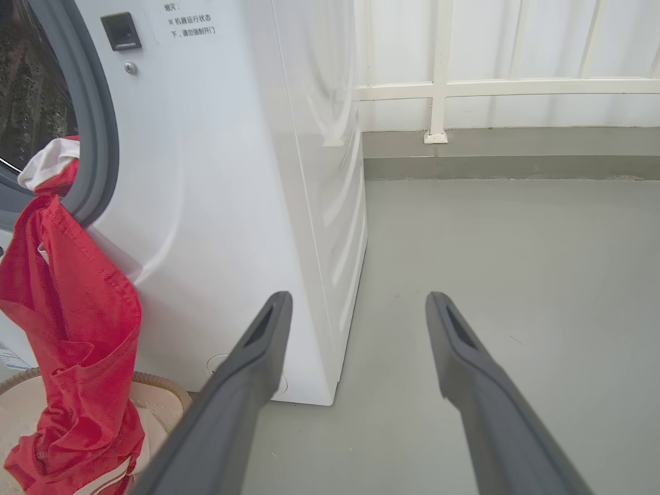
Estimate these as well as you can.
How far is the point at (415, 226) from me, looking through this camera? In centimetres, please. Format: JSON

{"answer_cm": 82.3}

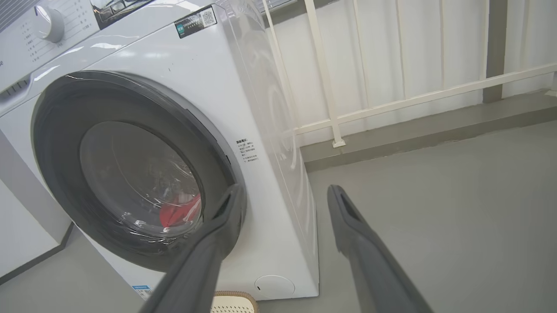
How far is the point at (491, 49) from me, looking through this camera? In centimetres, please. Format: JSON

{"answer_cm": 105.1}

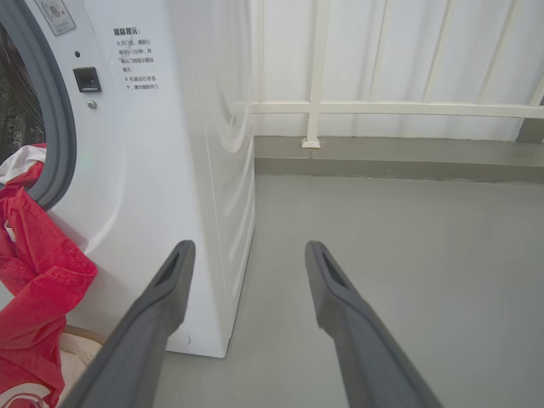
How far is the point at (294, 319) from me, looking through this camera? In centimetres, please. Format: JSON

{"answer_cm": 54.5}

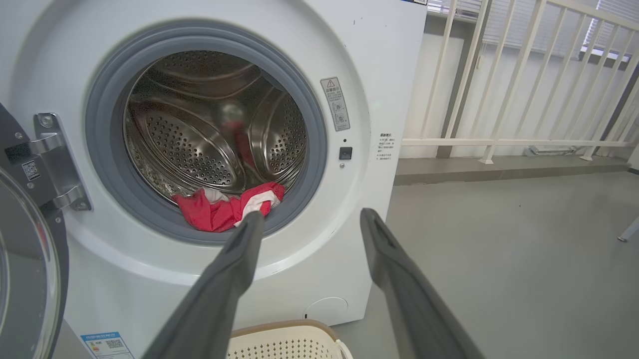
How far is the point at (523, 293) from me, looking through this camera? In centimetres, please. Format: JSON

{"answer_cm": 72.9}

